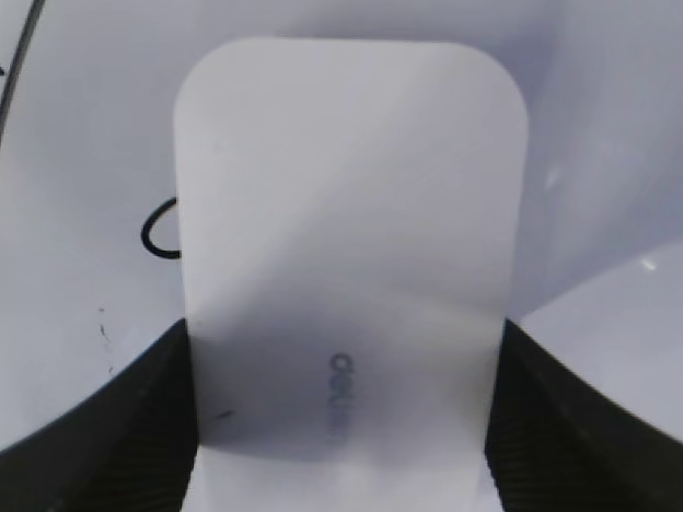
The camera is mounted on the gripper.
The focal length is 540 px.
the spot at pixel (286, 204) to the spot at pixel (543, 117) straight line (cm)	6
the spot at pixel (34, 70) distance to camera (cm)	12
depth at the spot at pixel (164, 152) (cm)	12
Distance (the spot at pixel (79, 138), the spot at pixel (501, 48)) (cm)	10
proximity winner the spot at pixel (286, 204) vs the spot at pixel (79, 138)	spot at pixel (286, 204)
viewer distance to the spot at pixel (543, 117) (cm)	12
